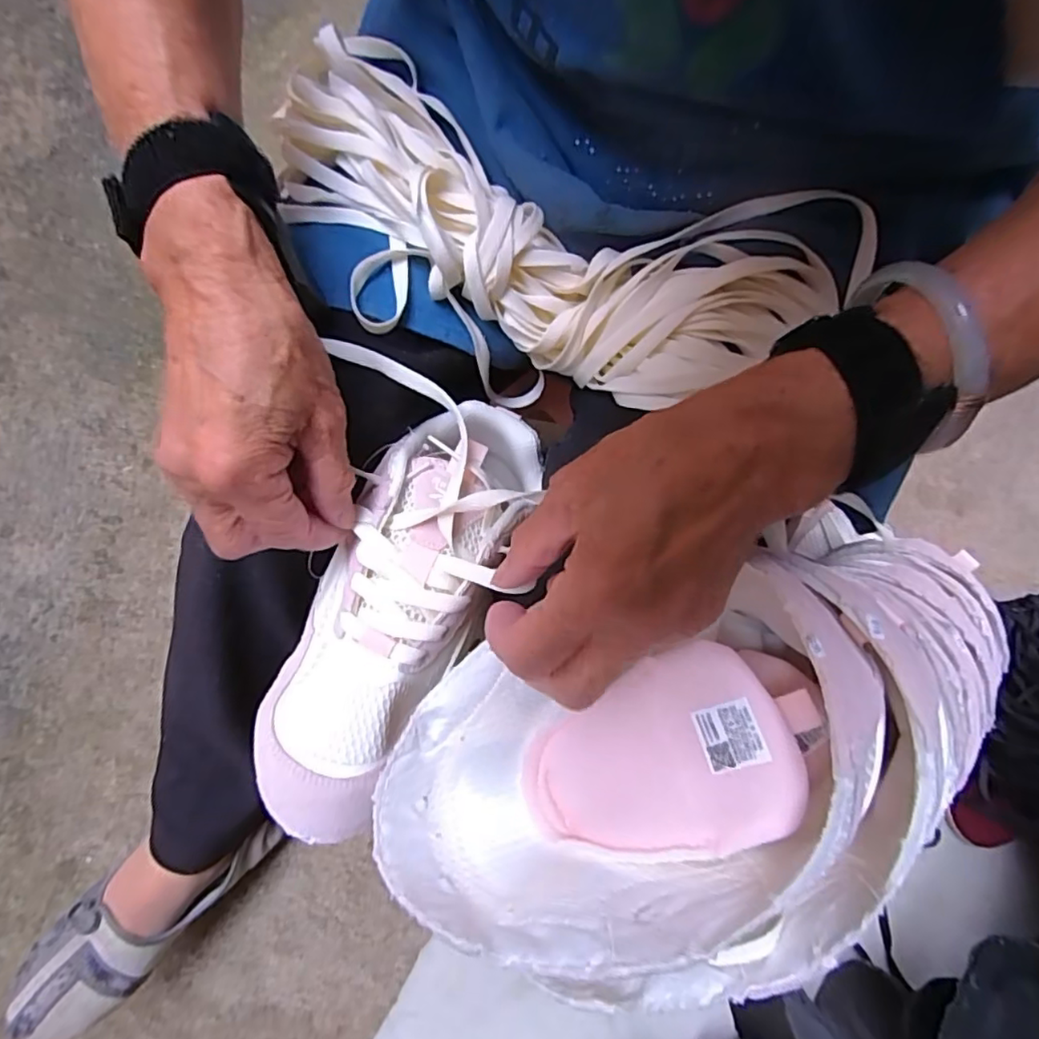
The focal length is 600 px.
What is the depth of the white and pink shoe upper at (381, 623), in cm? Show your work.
Opposite edges: (494, 407), (287, 833)
Physical span ≈ 22.5 cm
Apparent span = √((494 - 287)² + (833 - 407)²) = 474 px
Distance from the camera = focal length × physical span / apparent span = 600 × 22.5 / 474 = 28.5 cm
